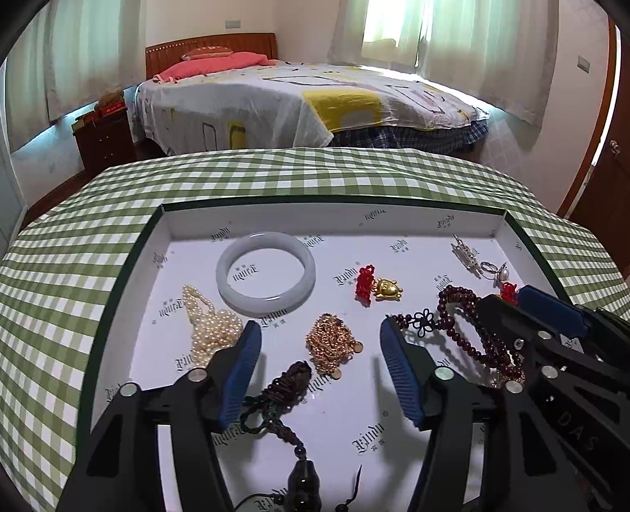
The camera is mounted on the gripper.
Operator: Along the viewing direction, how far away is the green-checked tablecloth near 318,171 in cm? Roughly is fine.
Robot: approximately 29 centimetres
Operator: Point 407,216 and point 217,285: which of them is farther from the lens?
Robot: point 407,216
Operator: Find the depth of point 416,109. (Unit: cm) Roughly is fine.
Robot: approximately 62 centimetres
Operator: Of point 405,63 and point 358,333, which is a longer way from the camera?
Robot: point 405,63
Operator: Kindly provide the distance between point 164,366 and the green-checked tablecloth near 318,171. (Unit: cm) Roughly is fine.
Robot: approximately 26 centimetres
